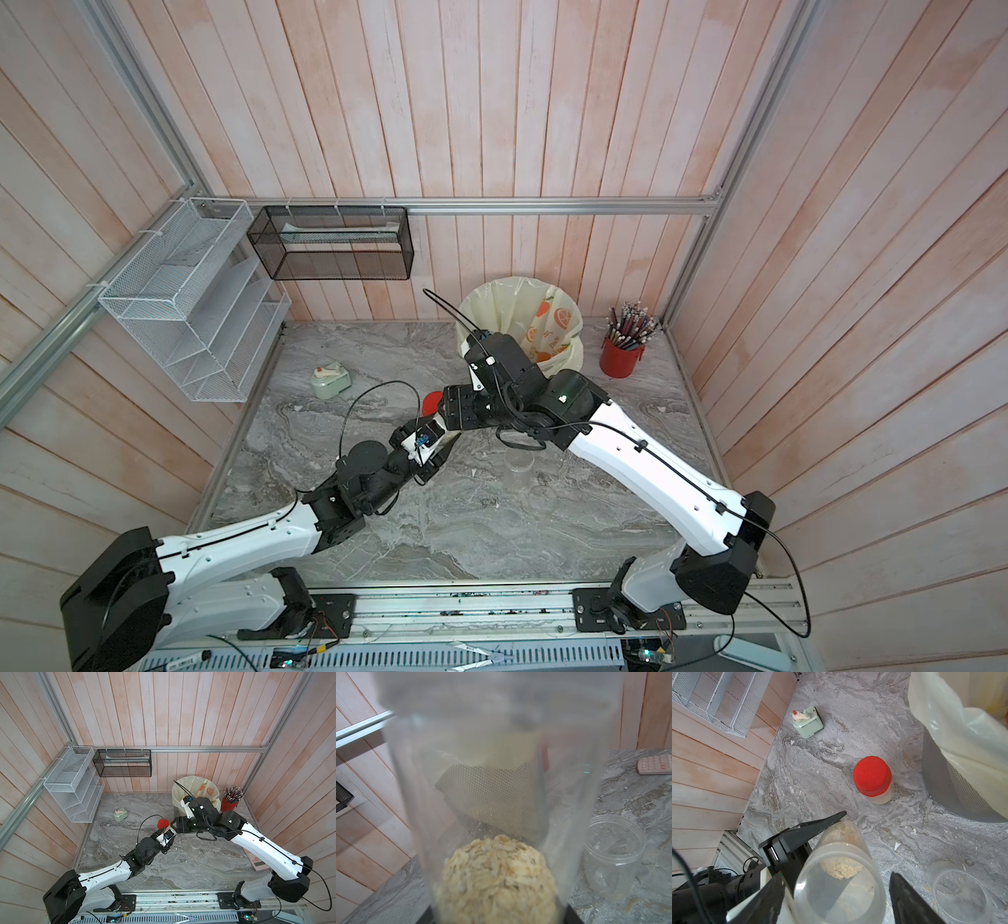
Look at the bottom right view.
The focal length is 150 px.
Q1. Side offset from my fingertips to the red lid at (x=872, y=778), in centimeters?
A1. right by 6.1 centimeters

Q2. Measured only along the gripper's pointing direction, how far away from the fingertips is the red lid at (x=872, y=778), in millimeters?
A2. 198 millimeters

